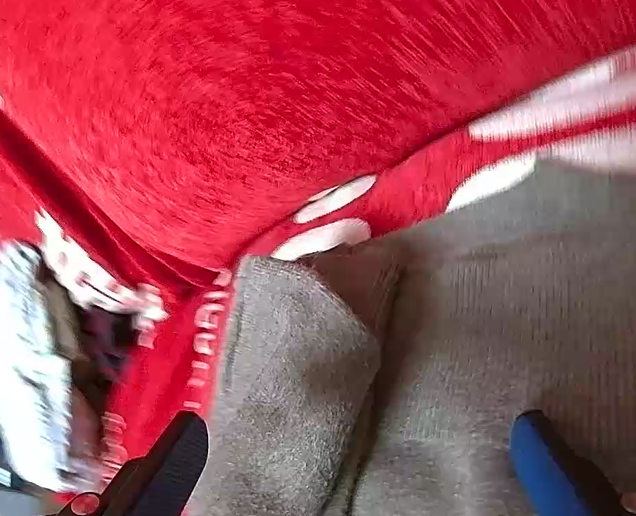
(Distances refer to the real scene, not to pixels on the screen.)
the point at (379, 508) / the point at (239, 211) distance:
23.6 cm.
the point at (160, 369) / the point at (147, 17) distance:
50.7 cm.
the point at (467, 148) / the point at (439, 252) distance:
5.7 cm.
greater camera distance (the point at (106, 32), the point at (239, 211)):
The point at (239, 211).
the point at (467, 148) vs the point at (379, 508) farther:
The point at (467, 148).
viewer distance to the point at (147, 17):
15.9 cm.
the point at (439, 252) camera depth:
16.9 cm.
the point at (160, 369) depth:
56.3 cm.
